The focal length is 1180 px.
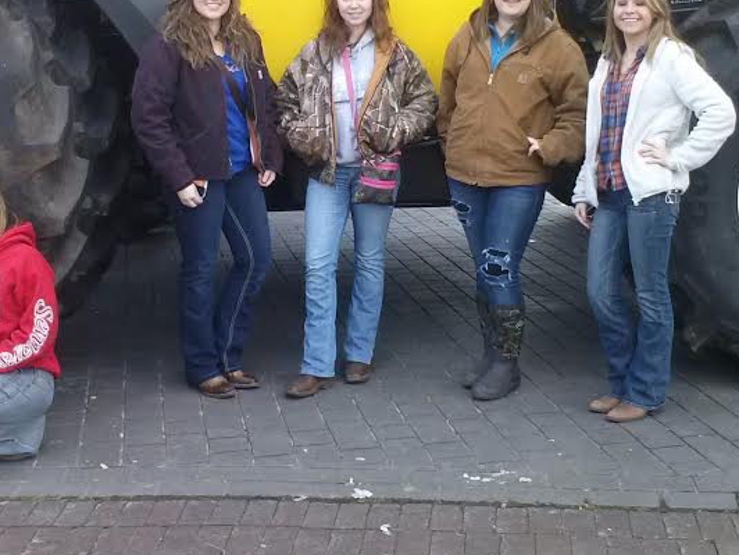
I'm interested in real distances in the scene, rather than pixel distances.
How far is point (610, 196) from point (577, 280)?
183 cm

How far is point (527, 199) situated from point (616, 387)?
0.72m

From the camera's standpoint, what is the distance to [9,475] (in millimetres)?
3564

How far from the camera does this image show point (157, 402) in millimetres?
4133

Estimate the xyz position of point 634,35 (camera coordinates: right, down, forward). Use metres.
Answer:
(0.85, -0.77, 3.77)

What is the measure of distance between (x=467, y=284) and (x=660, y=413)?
1.72 metres

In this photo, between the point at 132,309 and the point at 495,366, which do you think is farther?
the point at 132,309

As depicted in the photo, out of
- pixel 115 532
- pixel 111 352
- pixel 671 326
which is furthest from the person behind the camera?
pixel 111 352

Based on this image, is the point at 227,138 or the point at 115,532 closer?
the point at 115,532

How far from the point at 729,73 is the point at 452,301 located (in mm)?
1832

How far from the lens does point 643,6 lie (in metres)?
3.68

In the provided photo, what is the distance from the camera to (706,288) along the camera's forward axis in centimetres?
404

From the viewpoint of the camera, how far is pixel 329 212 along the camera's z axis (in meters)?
4.15

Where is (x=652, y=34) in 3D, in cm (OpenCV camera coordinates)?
(88, -76, 369)

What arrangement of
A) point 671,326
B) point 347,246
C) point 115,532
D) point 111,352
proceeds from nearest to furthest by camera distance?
point 115,532 → point 671,326 → point 111,352 → point 347,246

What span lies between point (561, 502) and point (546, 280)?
2397mm

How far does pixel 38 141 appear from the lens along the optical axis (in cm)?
363

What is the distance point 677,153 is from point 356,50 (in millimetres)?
1089

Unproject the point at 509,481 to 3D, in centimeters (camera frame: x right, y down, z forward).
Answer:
(41, 60, 350)

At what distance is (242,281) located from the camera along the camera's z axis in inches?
166

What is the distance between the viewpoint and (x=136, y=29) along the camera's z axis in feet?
12.3

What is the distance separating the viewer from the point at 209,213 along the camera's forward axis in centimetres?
400

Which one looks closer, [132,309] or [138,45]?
[138,45]
